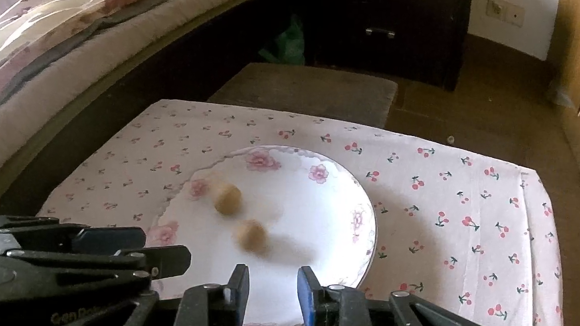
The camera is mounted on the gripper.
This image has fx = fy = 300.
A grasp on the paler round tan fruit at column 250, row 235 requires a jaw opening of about 0.027 metres.
